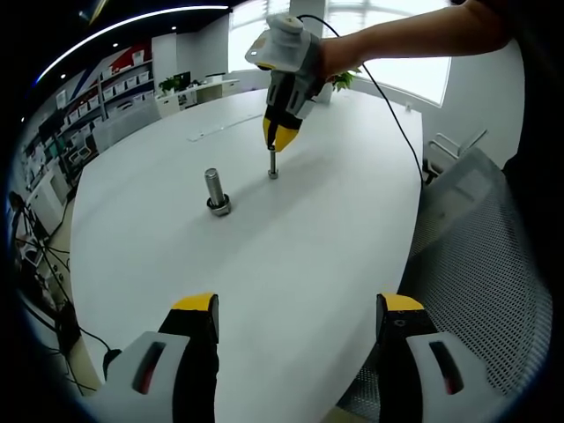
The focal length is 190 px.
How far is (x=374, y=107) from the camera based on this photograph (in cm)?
98.1

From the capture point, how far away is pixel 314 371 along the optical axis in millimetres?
126

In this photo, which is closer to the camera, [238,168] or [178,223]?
[178,223]

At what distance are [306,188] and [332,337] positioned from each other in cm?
23.3

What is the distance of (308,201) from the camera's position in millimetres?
290

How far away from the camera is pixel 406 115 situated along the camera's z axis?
994mm

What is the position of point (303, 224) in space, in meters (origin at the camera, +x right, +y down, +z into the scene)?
(0.017, 0.012, 0.255)

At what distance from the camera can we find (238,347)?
0.457 feet

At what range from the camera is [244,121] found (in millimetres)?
579

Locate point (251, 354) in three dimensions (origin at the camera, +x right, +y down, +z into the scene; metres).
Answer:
(-0.037, 0.129, 0.136)

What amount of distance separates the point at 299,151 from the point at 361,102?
101.2 cm

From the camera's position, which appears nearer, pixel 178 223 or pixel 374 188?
pixel 178 223

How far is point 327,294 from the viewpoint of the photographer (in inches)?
7.27

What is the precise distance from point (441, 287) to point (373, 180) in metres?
0.249

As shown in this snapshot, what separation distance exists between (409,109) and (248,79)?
297.8 centimetres

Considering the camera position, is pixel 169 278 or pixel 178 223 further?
pixel 178 223

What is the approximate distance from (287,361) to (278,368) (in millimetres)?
11

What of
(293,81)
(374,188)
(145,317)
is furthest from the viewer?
(374,188)

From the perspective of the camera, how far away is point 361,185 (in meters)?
0.330

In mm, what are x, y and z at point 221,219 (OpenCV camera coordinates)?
(-100, 6, 254)

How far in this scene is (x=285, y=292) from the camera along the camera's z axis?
18.5 centimetres

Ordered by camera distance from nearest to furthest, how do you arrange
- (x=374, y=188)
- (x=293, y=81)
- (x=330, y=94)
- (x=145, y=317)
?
(x=145, y=317), (x=293, y=81), (x=374, y=188), (x=330, y=94)

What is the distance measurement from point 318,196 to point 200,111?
827 mm
